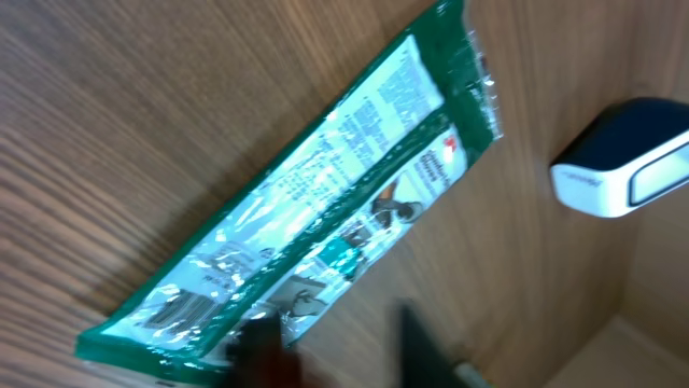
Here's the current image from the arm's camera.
Between the spot at (608, 16) and the spot at (116, 236), what's the distance?
(1) 39 centimeters (2) 22 centimeters
(1)
Depth estimate for the spot at (116, 236), please.
(1) 34 centimeters (2) 9 centimeters (3) 18 centimeters (4) 65 centimeters
(3)
If you measured from the camera, would the spot at (641, 241) or the spot at (595, 164) be closer?
(1) the spot at (641, 241) (2) the spot at (595, 164)
(2)
what depth is the spot at (608, 16) at
(1) 14 centimeters (2) 29 centimeters
(2)
Compute the norm of the vector from the spot at (39, 127) to the spot at (595, 164).
(1) 15 centimeters (2) 10 centimeters (3) 40 centimeters (4) 25 centimeters
(3)
What distance separates the spot at (23, 130) from the camera?
(1) 27 centimeters (2) 51 centimeters (3) 14 centimeters (4) 95 centimeters
(3)
So how far away from us is the spot at (65, 247) in this picture?
(1) 17 centimeters (2) 25 centimeters
(1)
